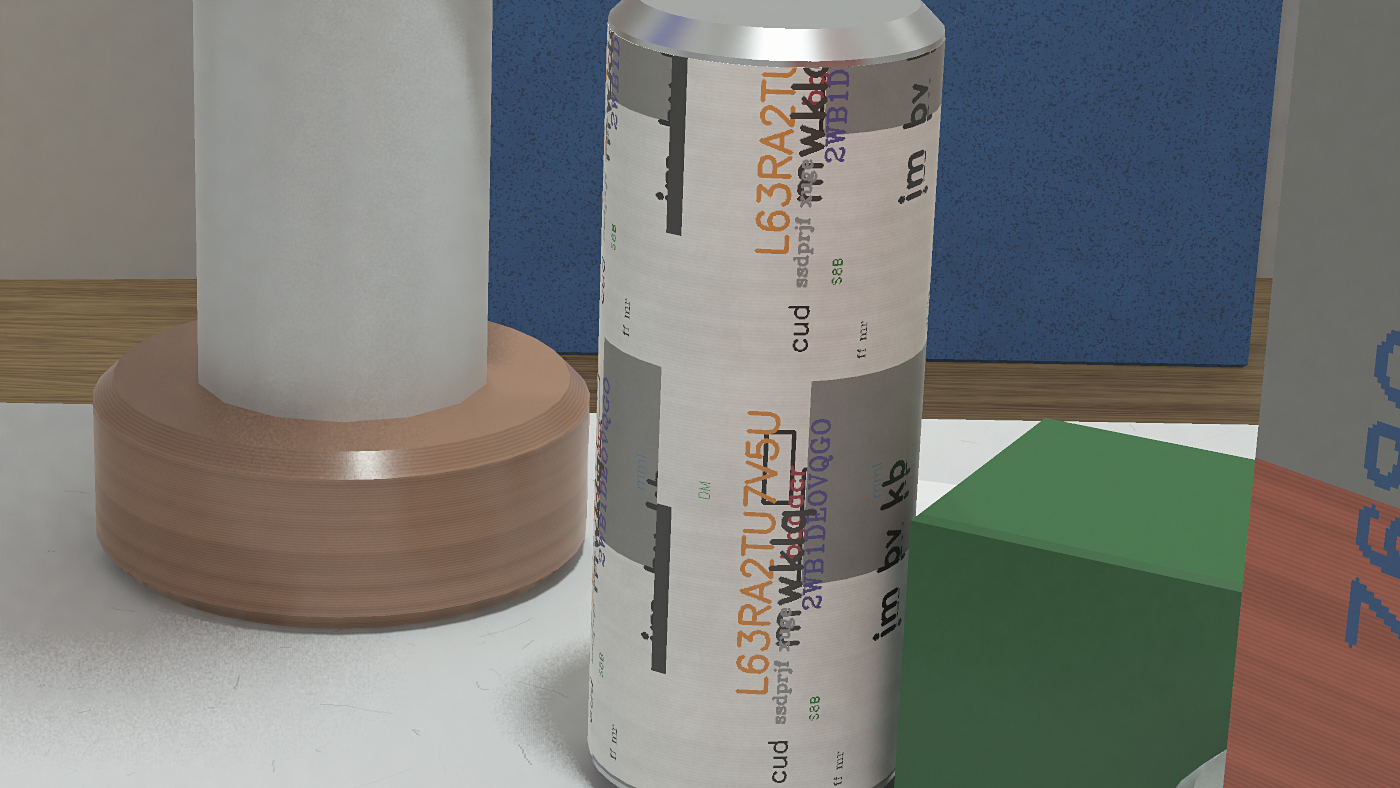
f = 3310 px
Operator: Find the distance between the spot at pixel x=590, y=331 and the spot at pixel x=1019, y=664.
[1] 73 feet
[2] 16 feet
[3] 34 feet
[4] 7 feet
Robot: [4]
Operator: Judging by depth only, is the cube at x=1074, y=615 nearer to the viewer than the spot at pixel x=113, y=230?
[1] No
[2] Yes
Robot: [2]
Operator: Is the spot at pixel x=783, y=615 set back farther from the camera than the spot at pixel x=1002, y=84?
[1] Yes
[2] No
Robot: [2]
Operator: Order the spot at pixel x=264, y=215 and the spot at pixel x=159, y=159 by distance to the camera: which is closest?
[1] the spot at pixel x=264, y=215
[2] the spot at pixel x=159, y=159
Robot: [1]
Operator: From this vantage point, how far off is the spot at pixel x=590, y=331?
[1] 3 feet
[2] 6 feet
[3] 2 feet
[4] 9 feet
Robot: [4]
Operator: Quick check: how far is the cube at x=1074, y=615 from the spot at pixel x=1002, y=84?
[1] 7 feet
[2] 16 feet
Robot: [1]
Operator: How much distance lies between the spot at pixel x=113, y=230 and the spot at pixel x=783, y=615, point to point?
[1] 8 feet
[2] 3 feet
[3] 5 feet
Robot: [1]
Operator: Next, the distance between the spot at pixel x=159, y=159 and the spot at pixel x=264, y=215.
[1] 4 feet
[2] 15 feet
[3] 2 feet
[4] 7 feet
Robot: [4]
